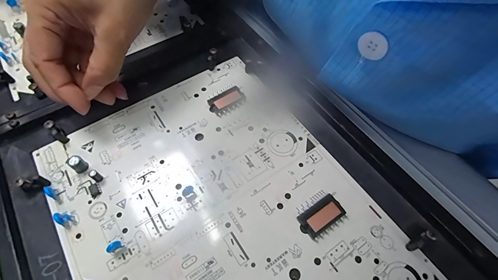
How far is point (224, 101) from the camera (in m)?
0.251
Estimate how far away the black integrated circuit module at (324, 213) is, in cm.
20.0
